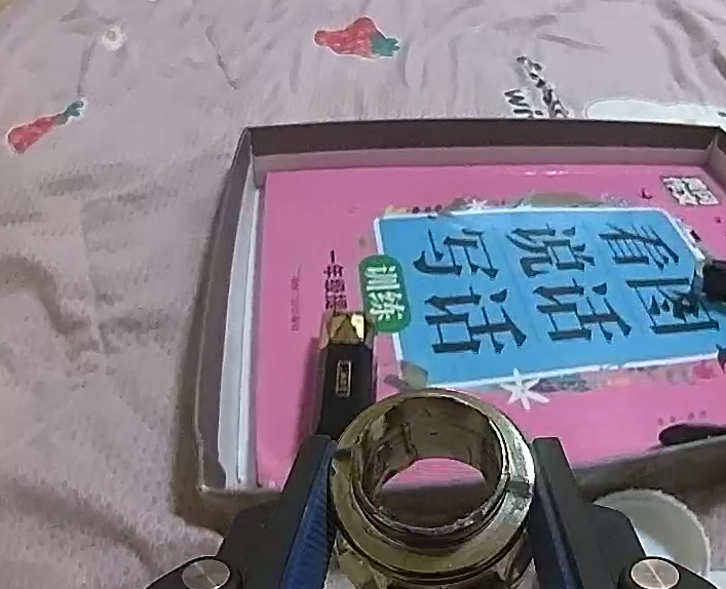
Measured from the camera, the farther of the spot at x=497, y=240 and the spot at x=83, y=110 is the spot at x=83, y=110.
From the viewpoint of this photo, the spot at x=365, y=521 is 103 mm away.
The distance from the camera to the spot at x=698, y=277 is 264 mm.
A string stretched from the spot at x=698, y=277 to the spot at x=275, y=440 would measure 200 mm.
The spot at x=143, y=249 is at a depth of 303 mm.
